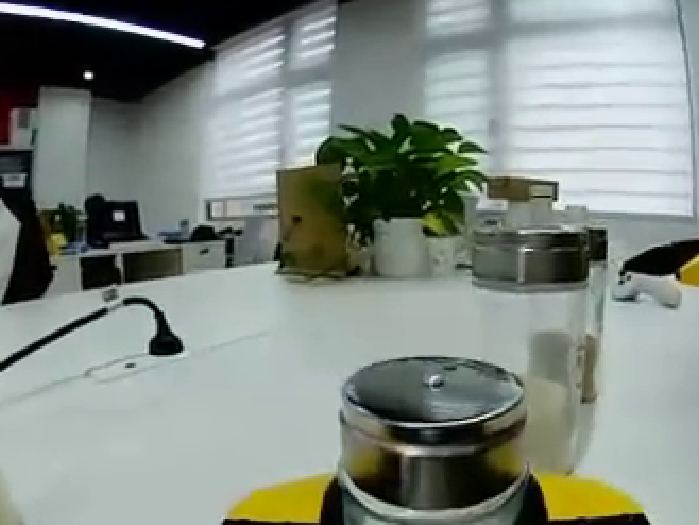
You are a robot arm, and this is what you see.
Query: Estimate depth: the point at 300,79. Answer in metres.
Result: 3.315 meters
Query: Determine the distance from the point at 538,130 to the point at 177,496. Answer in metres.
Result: 2.483 meters
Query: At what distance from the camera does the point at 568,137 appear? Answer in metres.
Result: 2.136 meters
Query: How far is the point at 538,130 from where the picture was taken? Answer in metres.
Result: 2.237 meters
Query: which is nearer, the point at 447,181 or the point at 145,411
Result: the point at 145,411
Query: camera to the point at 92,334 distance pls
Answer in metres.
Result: 0.491 meters
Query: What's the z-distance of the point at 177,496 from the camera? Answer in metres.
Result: 0.185 meters
